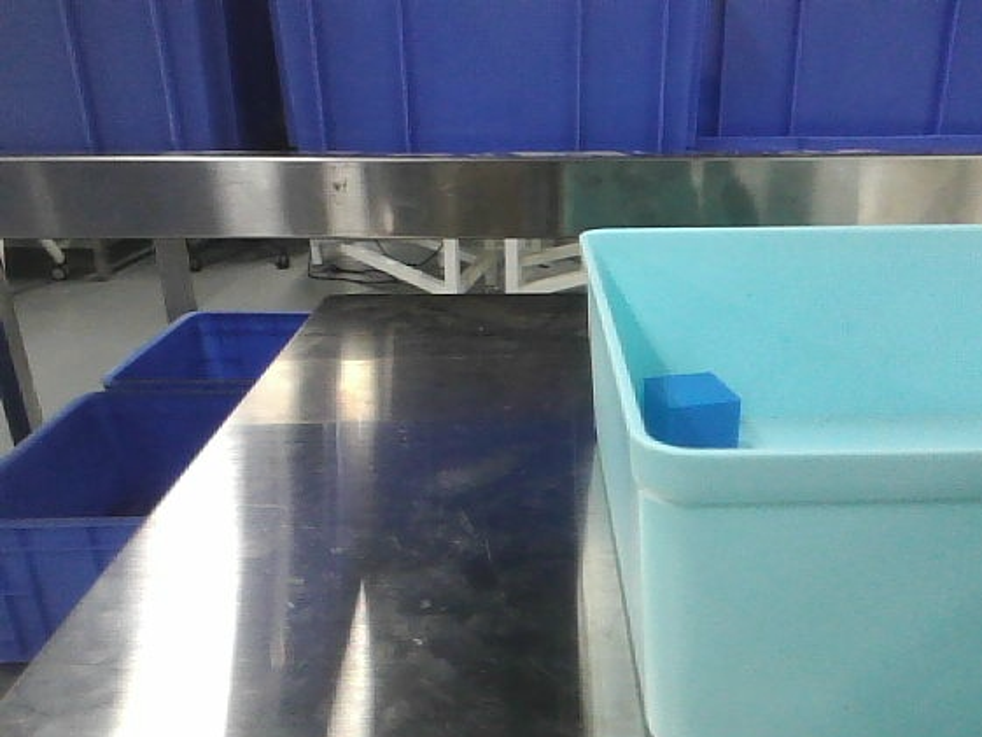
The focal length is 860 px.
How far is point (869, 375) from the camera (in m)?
0.439
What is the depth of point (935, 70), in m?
0.795
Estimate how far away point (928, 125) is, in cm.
80.7
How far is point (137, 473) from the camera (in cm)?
113.5
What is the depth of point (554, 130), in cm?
70.0
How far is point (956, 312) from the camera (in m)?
0.430
